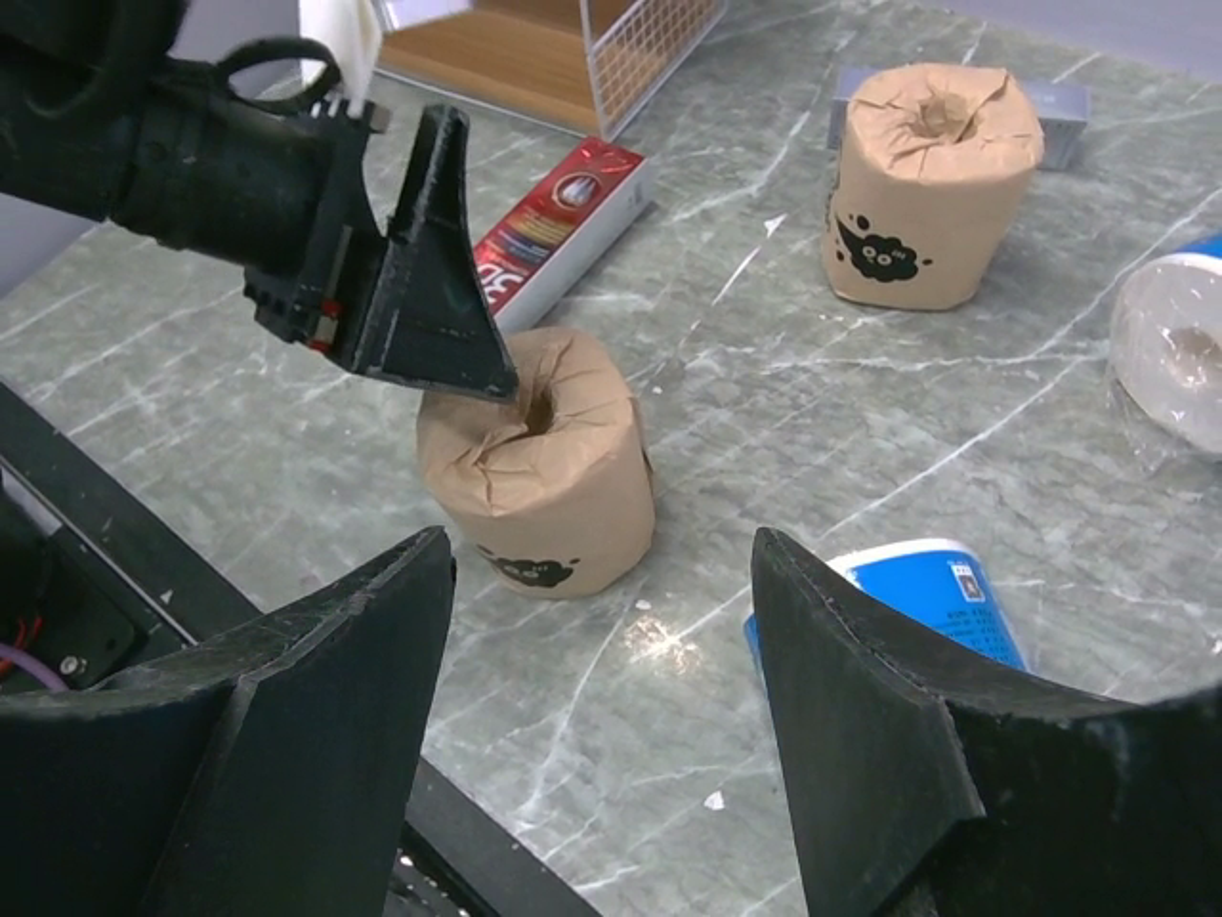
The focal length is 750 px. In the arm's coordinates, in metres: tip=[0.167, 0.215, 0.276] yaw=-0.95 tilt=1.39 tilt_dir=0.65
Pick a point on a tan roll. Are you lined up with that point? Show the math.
Tan roll: pixel (944, 138)
Going straight down, the gripper lands at: (697, 750)
Offset right in the image: about 0.158 m
Offset up in the image: about 0.307 m
Image right, in the arm's axes = (cos(yaw), sin(yaw)) = (cos(-0.95), sin(-0.95)) = (0.582, -0.813)
Image up, in the arm's axes = (-sin(yaw), cos(yaw)) = (0.813, 0.582)
Move = offset right * image right + offset up * image up = 0.158 * (0.582, -0.813) + 0.307 * (0.813, 0.582) = (0.342, 0.050) m
New position = tip + move = (0.167, 0.215) + (0.342, 0.050) = (0.509, 0.265) m
Length of the move = sqrt(0.342^2 + 0.050^2) = 0.346 m
Lined up (within 0.02 m)? 0.346 >= 0.02, so no
